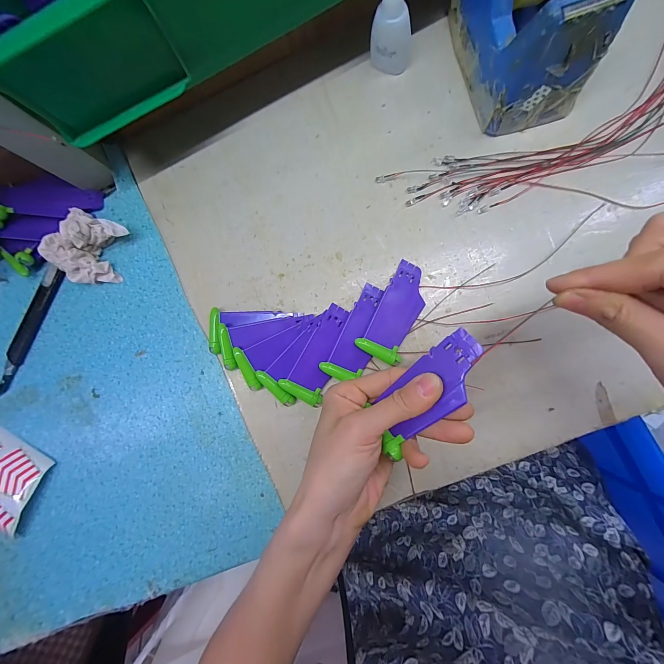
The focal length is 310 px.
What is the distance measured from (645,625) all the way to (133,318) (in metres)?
0.554

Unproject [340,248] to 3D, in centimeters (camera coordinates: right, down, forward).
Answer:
(0.8, -8.0, 29.4)

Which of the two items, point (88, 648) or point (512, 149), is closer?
point (512, 149)

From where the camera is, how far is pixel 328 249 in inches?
11.62

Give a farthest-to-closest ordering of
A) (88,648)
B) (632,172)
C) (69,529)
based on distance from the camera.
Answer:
(88,648) → (69,529) → (632,172)

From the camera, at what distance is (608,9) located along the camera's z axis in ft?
0.616

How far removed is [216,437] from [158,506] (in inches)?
3.60

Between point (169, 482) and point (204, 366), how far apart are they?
0.120 m

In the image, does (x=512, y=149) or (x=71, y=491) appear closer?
(x=512, y=149)

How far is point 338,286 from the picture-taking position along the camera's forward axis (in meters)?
0.293

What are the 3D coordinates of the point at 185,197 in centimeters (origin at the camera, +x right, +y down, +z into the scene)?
(-15.2, -14.0, 31.8)

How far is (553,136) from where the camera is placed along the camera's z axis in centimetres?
27.1

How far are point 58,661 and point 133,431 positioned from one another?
0.412 m

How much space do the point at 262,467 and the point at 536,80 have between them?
39.1 cm

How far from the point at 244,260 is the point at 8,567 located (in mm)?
402

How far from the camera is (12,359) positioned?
0.326 m

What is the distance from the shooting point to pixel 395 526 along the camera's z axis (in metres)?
0.377

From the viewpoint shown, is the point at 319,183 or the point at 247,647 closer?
the point at 247,647

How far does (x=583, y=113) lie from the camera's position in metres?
0.264

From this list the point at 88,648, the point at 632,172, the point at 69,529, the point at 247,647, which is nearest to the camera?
the point at 247,647

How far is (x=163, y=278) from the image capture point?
315 mm

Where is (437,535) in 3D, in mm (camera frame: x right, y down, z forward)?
(110, 212, 319)

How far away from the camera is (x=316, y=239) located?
298 millimetres
